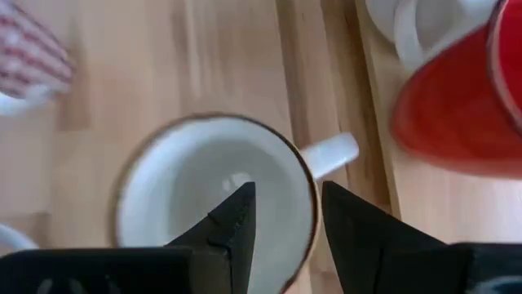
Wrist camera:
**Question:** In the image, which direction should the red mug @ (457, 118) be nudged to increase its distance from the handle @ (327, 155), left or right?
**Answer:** right

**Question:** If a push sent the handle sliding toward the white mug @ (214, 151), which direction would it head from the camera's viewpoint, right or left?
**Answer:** left

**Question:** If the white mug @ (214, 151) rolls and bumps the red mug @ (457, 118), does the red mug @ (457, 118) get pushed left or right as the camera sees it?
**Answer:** right

